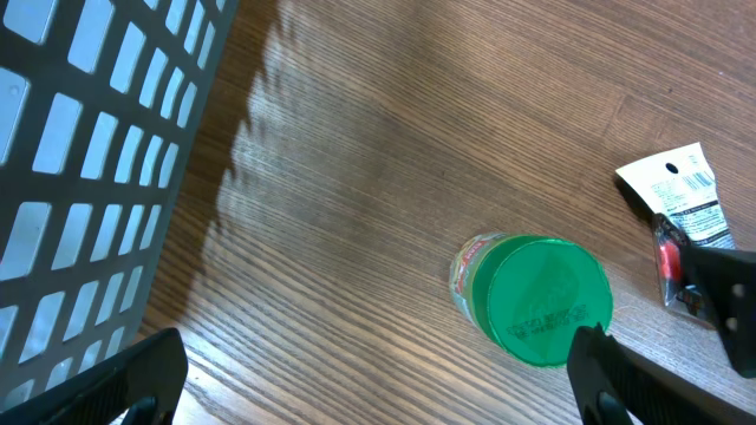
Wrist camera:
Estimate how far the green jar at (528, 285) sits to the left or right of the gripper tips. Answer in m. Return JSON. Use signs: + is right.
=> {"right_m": 0.076}
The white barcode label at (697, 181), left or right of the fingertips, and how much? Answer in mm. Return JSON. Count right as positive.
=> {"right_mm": 226}
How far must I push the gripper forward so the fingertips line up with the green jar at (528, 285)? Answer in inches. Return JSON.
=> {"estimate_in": 3.4}
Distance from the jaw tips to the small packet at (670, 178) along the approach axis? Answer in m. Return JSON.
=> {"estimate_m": 0.181}
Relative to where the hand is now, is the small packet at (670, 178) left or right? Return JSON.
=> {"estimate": "right"}
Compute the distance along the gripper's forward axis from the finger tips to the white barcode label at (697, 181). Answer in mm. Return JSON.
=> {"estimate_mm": 182}
